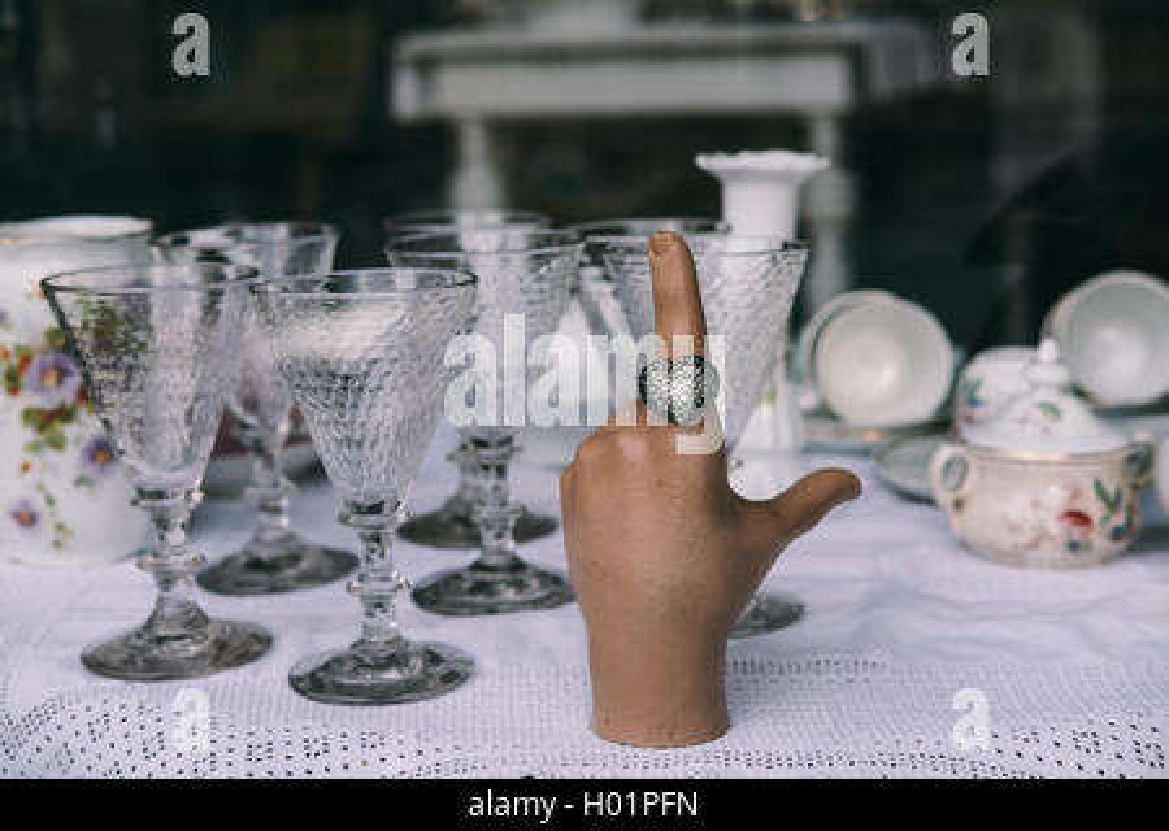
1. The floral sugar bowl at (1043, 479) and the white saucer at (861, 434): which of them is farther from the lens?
the white saucer
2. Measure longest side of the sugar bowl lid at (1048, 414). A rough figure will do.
72 mm
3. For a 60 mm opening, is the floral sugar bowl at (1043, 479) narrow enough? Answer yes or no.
no
